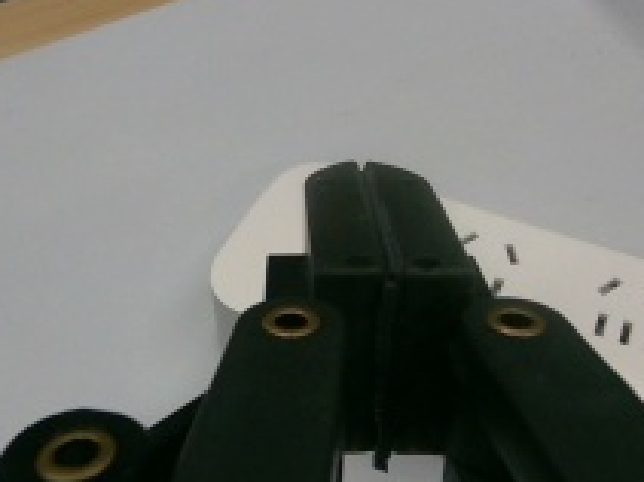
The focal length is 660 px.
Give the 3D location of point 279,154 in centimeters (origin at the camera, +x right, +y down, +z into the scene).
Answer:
(-1.8, -3.7, 28.1)

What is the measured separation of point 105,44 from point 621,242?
26.6 cm

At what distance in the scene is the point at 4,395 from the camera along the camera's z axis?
8.17 inches

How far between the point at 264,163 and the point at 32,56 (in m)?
0.155

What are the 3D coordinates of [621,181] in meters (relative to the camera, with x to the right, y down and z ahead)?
(0.118, -0.023, 0.262)

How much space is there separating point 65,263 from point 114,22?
17.3 centimetres

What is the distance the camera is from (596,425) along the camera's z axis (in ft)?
0.202

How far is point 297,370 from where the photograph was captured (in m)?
0.069

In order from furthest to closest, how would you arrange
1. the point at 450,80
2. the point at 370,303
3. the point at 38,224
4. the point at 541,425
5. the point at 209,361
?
the point at 450,80 → the point at 38,224 → the point at 209,361 → the point at 370,303 → the point at 541,425

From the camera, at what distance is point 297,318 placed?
79 mm

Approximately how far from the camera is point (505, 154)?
276 mm

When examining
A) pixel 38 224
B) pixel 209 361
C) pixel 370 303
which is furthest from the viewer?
pixel 38 224

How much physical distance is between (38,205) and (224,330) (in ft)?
0.374

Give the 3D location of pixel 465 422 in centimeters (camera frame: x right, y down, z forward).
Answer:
(1.8, 2.3, 8.3)

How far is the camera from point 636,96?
0.979 ft

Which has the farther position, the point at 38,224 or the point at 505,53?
the point at 505,53

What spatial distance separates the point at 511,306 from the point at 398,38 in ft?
0.918

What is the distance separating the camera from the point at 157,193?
0.878 feet

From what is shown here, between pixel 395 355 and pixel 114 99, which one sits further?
pixel 114 99

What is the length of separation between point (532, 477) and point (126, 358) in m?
0.176

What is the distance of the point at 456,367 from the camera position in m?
0.082

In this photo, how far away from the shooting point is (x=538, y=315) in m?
0.079

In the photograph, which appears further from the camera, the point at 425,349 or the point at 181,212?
the point at 181,212
